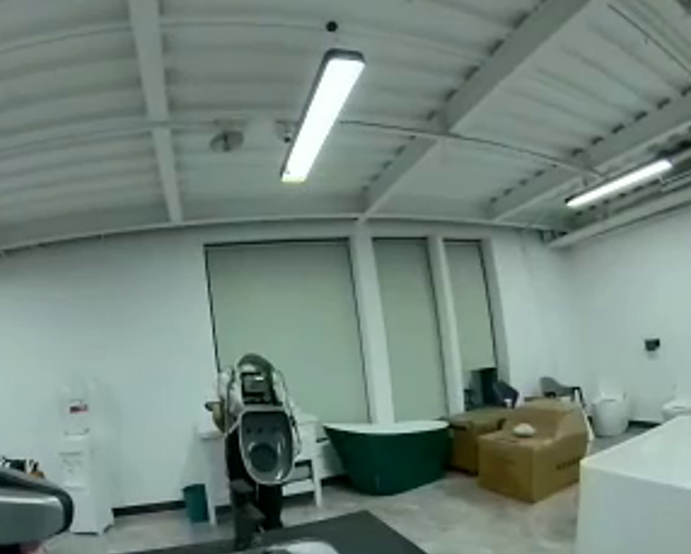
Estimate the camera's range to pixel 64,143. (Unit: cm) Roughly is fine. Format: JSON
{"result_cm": 209}
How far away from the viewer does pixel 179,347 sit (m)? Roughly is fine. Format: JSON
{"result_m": 3.18}
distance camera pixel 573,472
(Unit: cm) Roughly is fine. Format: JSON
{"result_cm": 266}
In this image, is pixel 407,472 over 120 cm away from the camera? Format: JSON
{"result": true}
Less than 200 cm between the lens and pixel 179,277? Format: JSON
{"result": false}
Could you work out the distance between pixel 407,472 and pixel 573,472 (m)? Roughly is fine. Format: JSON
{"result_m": 1.46}
